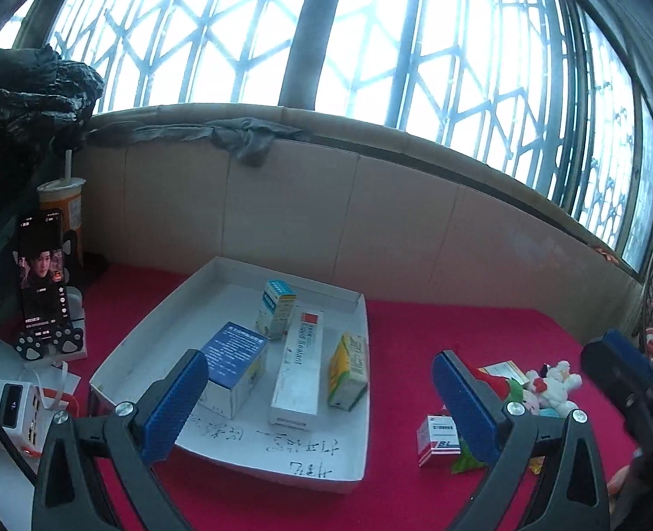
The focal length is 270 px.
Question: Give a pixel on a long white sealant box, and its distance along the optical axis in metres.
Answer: (299,370), 0.263 metres

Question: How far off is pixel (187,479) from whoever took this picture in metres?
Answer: 0.147

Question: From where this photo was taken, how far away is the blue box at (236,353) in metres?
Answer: 0.234

